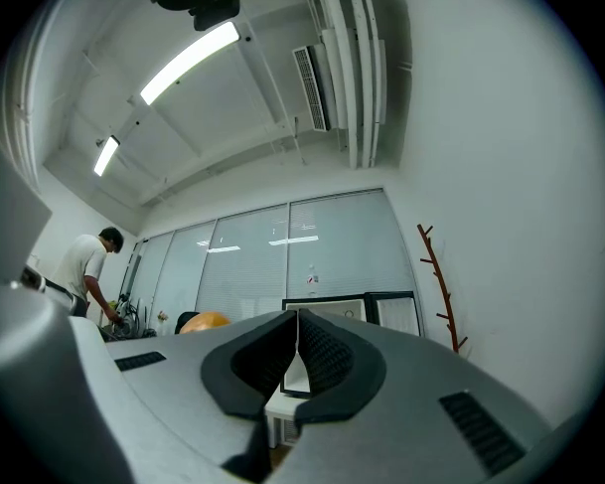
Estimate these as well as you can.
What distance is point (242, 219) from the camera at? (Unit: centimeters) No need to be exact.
Approximately 175 cm
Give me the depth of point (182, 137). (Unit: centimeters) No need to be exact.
Approximately 165 cm
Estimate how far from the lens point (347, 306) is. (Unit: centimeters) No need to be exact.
Approximately 82 cm
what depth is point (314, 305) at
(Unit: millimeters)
Approximately 696 mm
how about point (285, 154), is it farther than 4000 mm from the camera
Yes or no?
No
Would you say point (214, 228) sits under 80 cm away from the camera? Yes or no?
No
